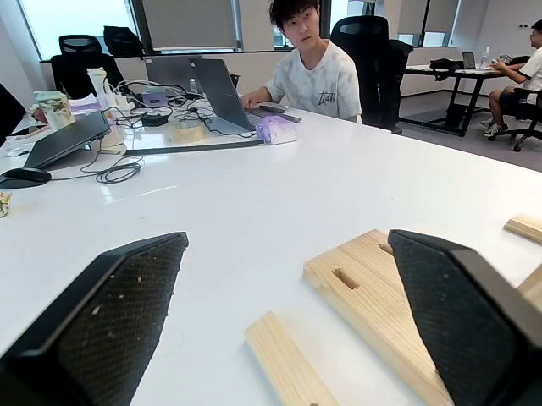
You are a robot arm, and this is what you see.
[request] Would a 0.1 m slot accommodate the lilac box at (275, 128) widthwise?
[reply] Yes.
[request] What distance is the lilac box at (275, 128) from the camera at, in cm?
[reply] 77.0
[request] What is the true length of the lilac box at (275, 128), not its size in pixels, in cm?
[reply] 11.9
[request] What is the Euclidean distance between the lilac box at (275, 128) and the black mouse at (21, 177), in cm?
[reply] 62.0
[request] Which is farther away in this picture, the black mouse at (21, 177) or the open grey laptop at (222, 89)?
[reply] open grey laptop
